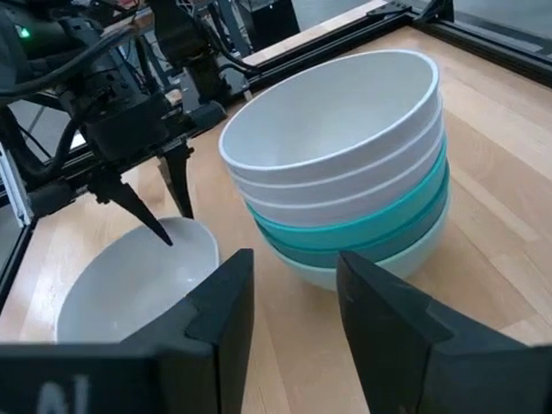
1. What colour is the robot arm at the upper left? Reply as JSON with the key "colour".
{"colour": "black"}
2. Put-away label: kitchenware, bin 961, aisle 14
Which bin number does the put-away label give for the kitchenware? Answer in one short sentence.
The kitchenware goes in bin 961.
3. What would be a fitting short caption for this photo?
Robot grippers and stacked bowls
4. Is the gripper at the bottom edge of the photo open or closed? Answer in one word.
Open
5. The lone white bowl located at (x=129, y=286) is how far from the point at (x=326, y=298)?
My estimate is 19.0 cm.
